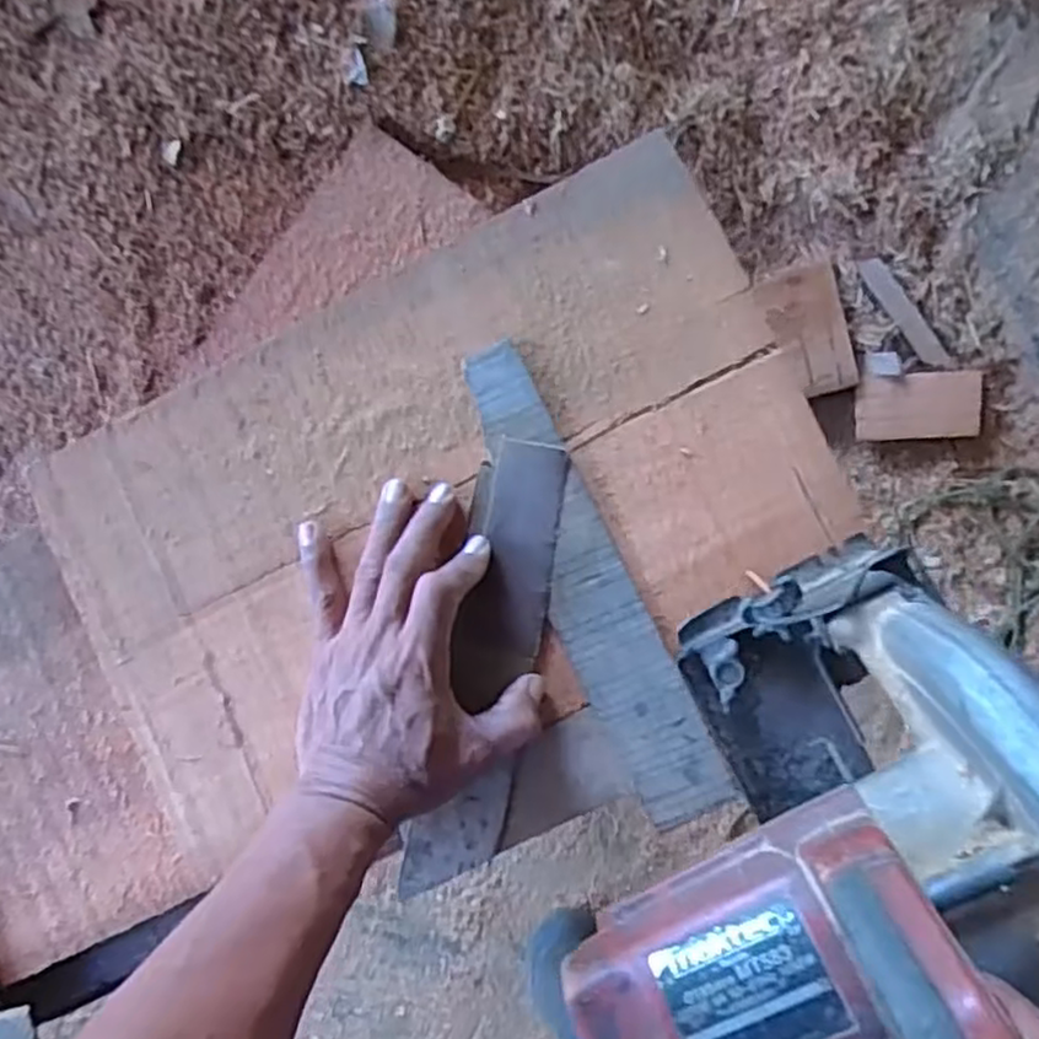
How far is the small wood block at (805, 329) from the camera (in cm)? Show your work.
Edges: (789, 267), (821, 395)
Actual size ≈ 14.0 cm
Size in pixels = √((821 - 789)² + (395 - 267)²) = 132 px
Focal length ≈ 840 px
Distance = focal length × actual size / size in pixels = 840 × 14.0 / 132 = 89.1 cm
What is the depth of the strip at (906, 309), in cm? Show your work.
Edges: (865, 259), (943, 368)
Actual size ≈ 14.1 cm
Size in pixels = √((943 - 865)² + (368 - 259)²) = 134 px
Distance = focal length × actual size / size in pixels = 840 × 14.1 / 134 = 88.4 cm
